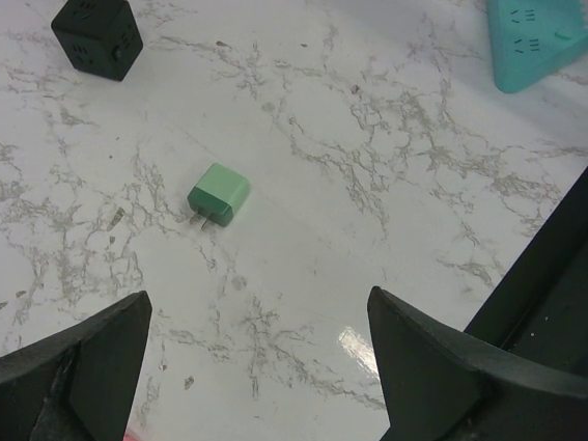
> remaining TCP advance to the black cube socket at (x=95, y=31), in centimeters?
33.7 cm.
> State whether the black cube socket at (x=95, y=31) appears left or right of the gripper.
Left.
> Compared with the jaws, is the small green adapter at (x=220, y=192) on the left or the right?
Left.
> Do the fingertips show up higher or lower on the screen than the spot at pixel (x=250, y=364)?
Higher.
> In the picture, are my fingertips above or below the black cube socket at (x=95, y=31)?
Below.
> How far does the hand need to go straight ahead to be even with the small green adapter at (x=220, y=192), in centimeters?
19.0 cm.
